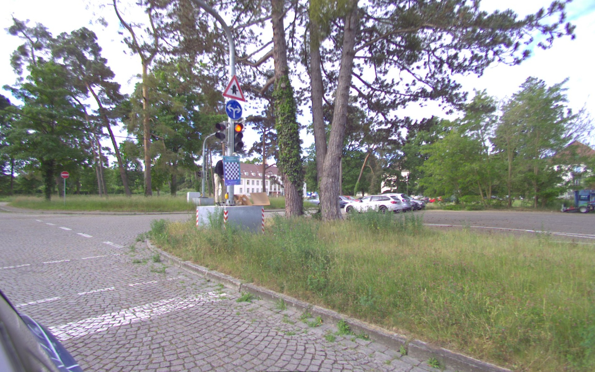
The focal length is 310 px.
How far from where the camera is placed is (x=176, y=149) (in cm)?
4037

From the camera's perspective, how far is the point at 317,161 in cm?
1213

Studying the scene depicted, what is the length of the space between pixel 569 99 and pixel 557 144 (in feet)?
17.4

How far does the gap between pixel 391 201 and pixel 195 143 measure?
1039 inches

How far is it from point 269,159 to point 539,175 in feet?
88.7

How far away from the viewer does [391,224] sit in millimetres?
8562

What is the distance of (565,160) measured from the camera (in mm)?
21756

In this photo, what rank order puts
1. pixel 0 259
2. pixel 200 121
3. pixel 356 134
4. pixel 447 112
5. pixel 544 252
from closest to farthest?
pixel 544 252, pixel 0 259, pixel 447 112, pixel 356 134, pixel 200 121

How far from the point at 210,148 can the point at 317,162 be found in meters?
70.7

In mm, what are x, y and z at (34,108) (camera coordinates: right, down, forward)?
(-24882, -7121, 29792)

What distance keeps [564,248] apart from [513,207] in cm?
2314

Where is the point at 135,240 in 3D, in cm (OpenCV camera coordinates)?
(-514, 176, 1010)

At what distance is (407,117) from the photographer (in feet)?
47.2

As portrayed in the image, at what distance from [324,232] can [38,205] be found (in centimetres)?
3158

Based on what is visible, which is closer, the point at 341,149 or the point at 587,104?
the point at 341,149

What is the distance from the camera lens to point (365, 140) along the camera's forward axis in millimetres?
15570

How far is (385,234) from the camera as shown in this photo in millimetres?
8180

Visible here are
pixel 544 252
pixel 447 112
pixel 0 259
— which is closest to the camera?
pixel 544 252

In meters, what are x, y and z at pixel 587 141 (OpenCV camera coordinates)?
(21.58, -3.08, 22.66)

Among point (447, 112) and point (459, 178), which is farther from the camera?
point (459, 178)

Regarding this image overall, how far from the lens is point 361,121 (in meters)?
16.8

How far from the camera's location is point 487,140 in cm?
2528

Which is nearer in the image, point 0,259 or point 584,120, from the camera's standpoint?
point 0,259
